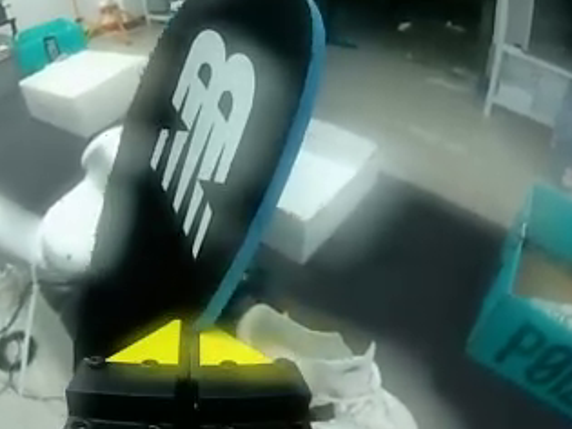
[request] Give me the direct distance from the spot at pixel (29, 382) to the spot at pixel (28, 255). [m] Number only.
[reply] 1.125
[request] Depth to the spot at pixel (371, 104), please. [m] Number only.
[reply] 2.738
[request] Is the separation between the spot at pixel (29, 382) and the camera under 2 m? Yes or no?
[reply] Yes.
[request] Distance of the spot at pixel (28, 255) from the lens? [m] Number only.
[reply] 0.429
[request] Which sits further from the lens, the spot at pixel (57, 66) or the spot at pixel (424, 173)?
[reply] spot at pixel (424, 173)
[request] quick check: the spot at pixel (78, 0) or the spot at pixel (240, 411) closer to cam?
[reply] spot at pixel (240, 411)
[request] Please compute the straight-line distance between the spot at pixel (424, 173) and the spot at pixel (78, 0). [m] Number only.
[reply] 4.277
